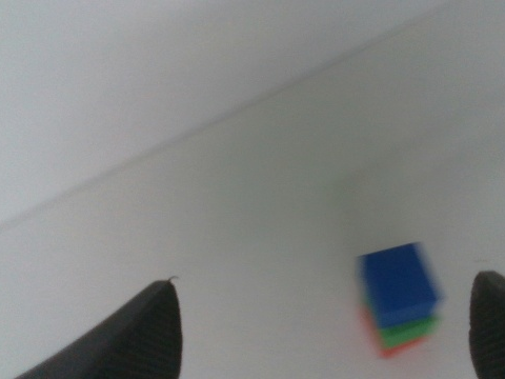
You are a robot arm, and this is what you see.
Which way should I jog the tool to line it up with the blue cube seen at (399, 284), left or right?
right
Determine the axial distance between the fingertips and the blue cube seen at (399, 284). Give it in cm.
22.5 centimetres
